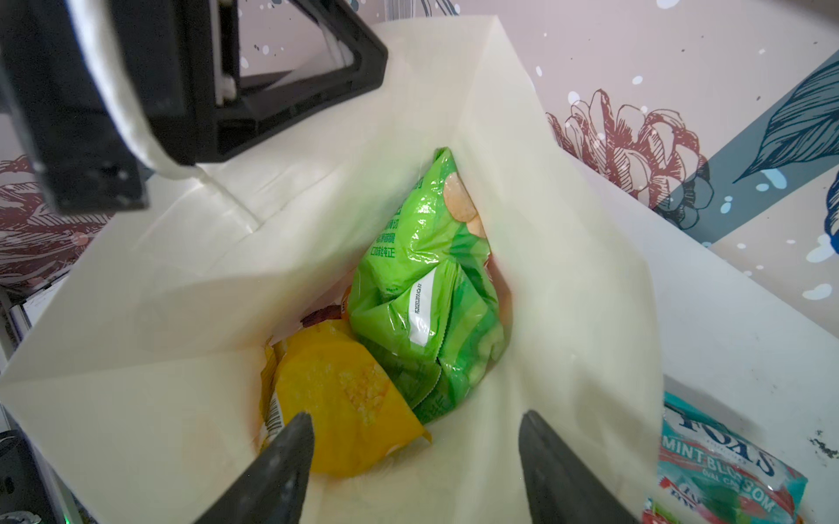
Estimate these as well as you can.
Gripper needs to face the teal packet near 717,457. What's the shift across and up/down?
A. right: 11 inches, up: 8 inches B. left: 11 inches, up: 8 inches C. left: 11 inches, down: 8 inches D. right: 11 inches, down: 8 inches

D. right: 11 inches, down: 8 inches

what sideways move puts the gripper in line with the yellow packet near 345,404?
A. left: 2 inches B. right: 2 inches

A. left: 2 inches

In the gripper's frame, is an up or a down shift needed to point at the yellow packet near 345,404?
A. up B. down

B. down

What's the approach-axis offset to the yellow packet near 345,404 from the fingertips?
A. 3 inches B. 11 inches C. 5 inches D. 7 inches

A. 3 inches

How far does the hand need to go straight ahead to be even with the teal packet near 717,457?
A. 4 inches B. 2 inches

A. 4 inches

